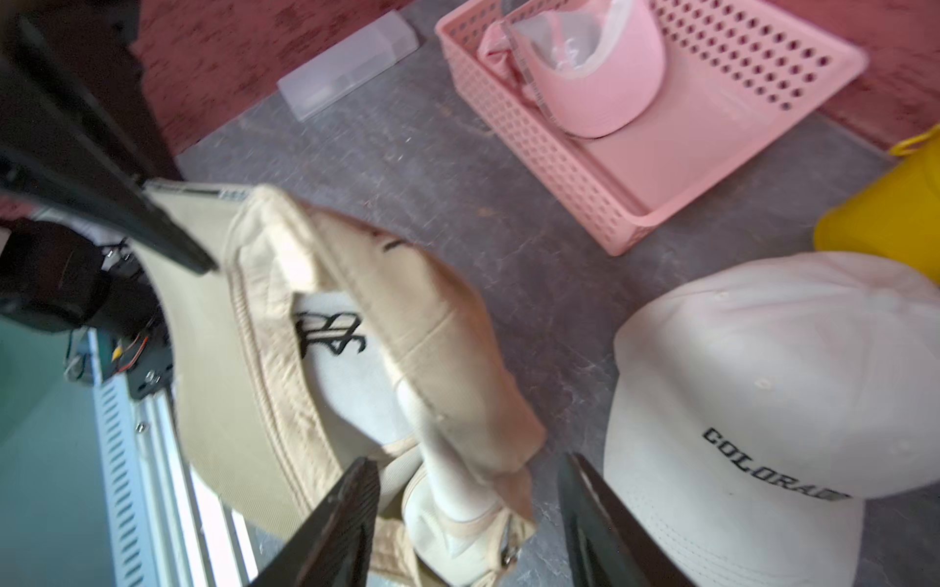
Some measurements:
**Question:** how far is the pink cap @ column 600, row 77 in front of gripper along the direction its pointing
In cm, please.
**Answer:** 40.1cm

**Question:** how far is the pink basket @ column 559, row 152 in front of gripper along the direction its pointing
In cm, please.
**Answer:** 26.9cm

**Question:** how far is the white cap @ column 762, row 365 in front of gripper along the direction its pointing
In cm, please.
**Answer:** 9.5cm

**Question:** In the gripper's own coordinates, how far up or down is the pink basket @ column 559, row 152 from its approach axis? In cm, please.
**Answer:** up by 5.5cm

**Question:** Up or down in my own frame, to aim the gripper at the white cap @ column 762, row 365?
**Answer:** down

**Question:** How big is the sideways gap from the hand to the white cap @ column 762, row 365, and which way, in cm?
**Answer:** right by 17.7cm

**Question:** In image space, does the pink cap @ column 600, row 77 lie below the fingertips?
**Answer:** no

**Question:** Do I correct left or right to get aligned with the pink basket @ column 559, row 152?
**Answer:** right

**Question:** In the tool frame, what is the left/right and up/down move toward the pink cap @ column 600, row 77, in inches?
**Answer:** right by 6.4in; up by 4.8in

